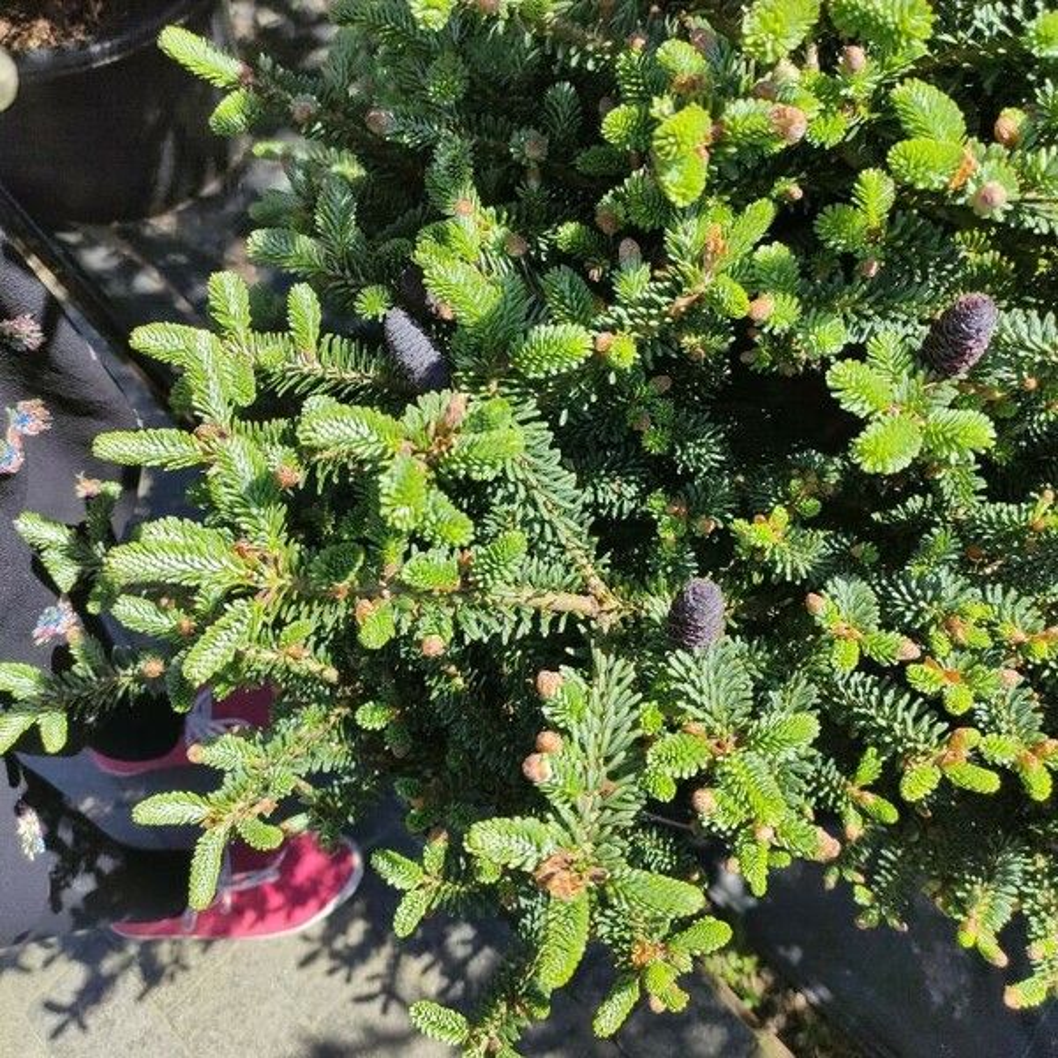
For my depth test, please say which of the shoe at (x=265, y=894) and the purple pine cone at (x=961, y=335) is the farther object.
shoe

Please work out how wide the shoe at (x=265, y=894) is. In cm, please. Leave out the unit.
8.0

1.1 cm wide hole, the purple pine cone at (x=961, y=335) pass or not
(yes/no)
No.

